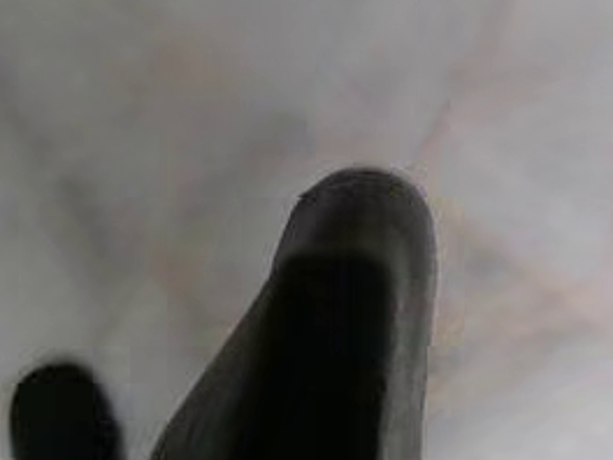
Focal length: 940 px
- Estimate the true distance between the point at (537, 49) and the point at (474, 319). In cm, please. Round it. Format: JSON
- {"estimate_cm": 19}
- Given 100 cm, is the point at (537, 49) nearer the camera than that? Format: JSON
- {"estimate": true}
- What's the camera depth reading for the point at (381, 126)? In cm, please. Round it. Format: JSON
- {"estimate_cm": 66}
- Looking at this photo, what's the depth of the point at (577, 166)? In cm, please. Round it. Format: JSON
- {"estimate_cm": 64}
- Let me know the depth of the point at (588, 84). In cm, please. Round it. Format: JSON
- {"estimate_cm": 63}
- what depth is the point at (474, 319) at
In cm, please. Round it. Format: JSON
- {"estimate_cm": 65}
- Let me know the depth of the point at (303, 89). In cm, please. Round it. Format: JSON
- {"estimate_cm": 67}
